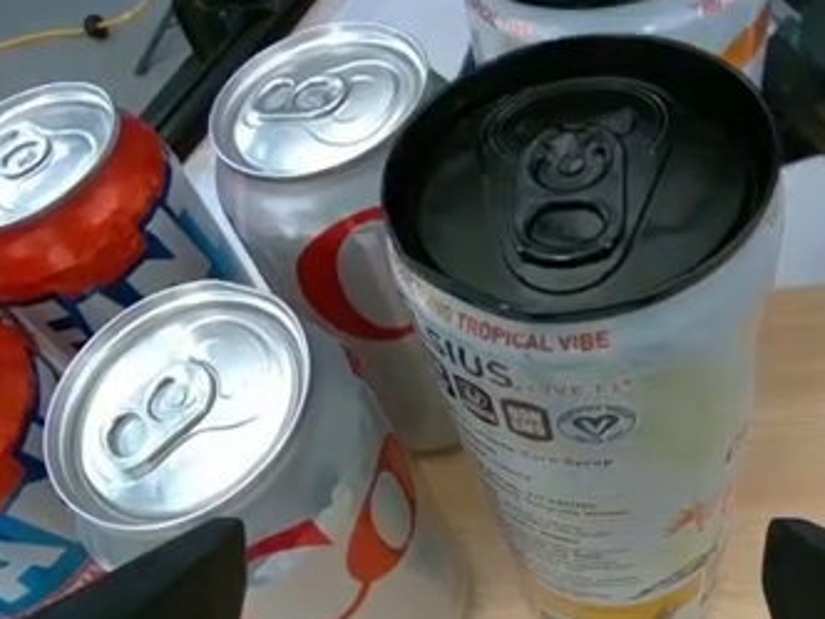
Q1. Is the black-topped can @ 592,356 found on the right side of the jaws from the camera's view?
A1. yes

